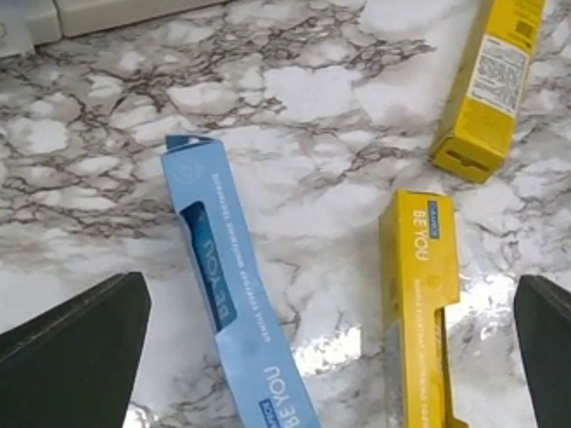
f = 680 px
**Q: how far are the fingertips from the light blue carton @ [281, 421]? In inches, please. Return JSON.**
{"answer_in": 6.8}

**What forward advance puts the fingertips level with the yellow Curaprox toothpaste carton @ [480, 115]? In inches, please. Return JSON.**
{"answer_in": 8.9}

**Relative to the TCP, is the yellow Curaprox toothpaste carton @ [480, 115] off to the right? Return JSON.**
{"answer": true}

